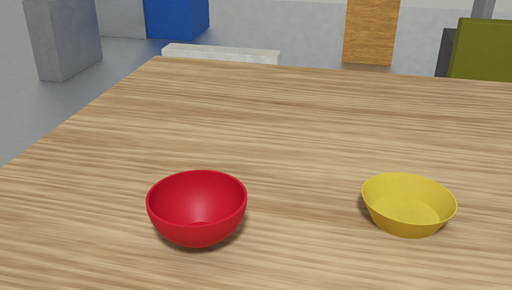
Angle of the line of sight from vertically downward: 62°
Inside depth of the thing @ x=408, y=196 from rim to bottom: 23 millimetres
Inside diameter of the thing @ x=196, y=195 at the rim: 90 millimetres
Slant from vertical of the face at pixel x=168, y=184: 7°
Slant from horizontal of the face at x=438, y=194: 64°
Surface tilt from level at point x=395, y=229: 64°
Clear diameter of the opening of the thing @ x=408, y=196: 92 millimetres
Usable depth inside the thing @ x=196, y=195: 45 millimetres
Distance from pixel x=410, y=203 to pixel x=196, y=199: 230 millimetres
